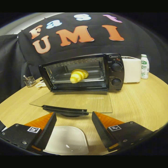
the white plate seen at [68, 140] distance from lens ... 0.137 meters
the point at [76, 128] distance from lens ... 0.172 meters
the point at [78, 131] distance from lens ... 0.161 meters
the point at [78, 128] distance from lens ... 0.172 meters
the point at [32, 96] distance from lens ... 0.415 meters
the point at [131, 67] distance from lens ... 0.318 meters
